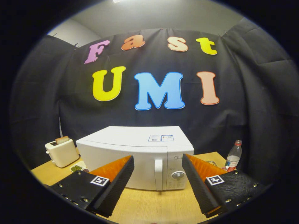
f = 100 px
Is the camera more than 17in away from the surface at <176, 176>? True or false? false
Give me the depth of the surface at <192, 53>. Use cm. 65.7cm
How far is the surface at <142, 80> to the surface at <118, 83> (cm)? 18.7cm
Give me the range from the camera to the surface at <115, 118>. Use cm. 73.2cm
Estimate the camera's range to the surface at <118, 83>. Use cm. 73.1cm
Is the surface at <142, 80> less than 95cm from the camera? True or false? true
